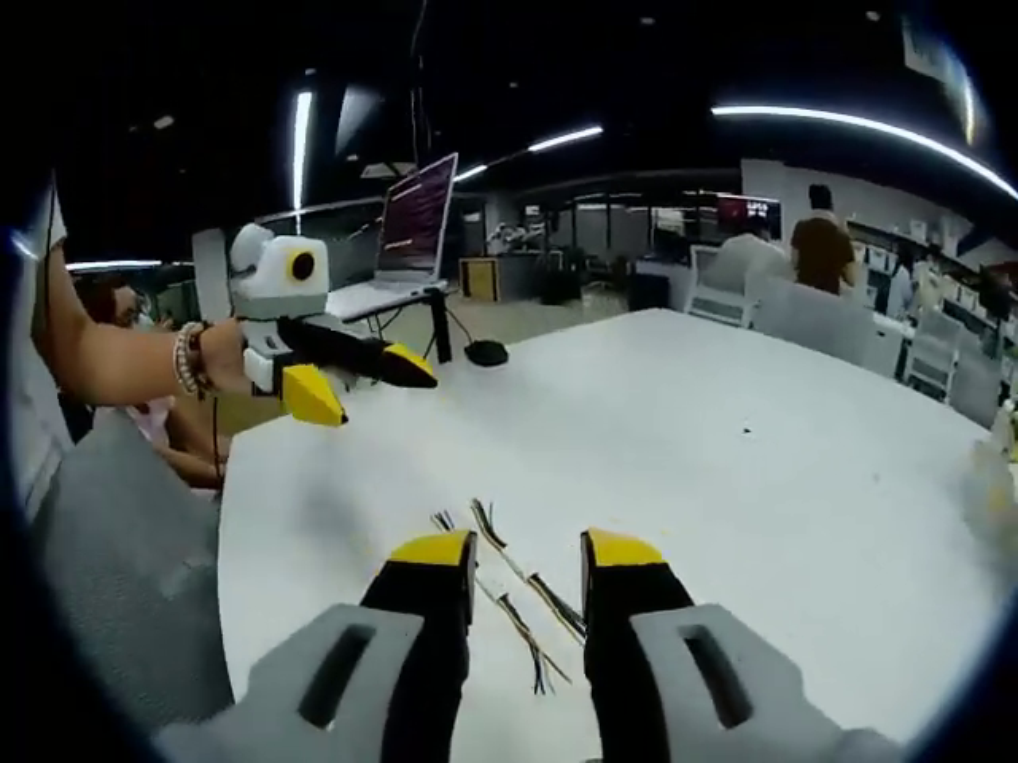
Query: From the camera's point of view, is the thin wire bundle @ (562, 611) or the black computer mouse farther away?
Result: The black computer mouse is further.
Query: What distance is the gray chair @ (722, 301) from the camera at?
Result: 201.0 centimetres or so.
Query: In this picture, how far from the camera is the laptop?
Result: Somewhere near 59.7 centimetres.
